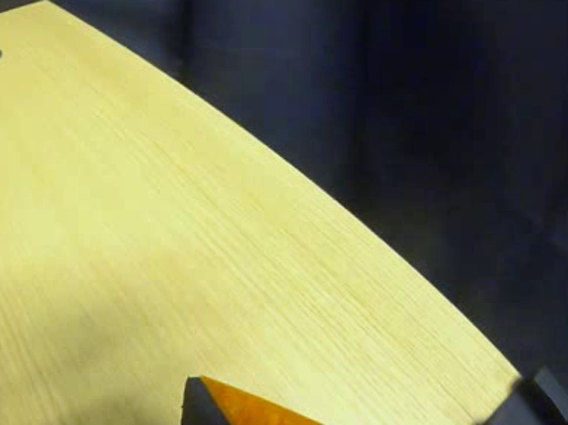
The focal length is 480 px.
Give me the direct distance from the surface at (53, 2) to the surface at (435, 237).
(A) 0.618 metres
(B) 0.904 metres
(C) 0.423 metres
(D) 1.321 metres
A
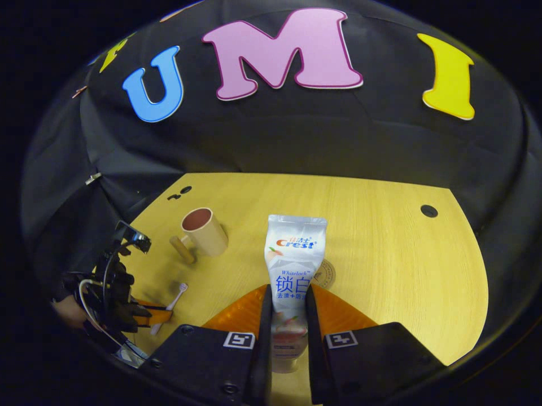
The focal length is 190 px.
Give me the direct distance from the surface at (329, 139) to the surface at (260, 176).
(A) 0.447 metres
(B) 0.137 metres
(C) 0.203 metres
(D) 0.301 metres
D
